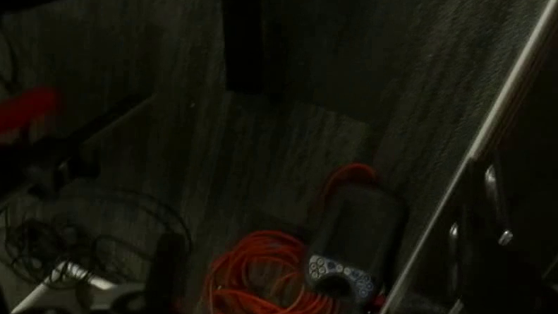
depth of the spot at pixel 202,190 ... 1.26 metres.
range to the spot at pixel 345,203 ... 1.14 metres.
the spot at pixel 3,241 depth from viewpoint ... 1.50 metres.
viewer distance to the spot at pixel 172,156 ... 1.24 metres.
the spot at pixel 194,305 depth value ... 1.44 metres.
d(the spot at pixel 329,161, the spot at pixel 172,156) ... 0.38 metres.
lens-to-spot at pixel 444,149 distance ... 1.07 metres.
